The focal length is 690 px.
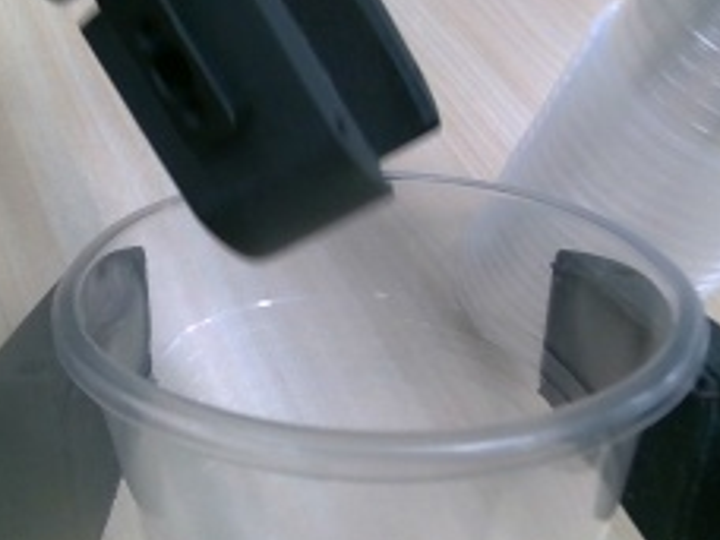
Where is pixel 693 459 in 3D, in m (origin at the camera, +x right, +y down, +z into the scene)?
(0.035, 0.020, 0.077)

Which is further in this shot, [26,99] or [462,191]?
[26,99]

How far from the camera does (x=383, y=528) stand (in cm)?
6.6

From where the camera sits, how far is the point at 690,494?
0.079 meters

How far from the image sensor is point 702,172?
16.5 cm

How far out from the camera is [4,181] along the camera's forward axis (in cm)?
21.5

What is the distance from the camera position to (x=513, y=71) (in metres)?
0.332

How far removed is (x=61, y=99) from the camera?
0.244 metres

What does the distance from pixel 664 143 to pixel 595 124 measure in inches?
0.71

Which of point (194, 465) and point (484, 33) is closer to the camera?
point (194, 465)

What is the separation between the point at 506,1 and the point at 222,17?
0.327 m

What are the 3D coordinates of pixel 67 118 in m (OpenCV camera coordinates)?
(-0.106, -0.055, 0.239)

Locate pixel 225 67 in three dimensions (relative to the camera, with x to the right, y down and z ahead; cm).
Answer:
(-1.6, -2.4, 7.9)

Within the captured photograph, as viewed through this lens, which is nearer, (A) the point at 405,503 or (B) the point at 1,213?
(A) the point at 405,503

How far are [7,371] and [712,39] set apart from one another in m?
0.152

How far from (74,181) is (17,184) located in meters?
0.018

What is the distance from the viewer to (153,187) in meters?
0.231

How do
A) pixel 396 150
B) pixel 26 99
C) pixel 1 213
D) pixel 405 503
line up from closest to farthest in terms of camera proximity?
pixel 405 503 < pixel 396 150 < pixel 1 213 < pixel 26 99

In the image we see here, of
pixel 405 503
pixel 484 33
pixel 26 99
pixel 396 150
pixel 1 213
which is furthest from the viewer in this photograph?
pixel 484 33

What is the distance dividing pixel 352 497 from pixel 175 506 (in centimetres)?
2.1

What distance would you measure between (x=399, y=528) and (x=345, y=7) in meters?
0.093

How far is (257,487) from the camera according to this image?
6.5 cm

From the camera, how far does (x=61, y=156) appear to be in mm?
229
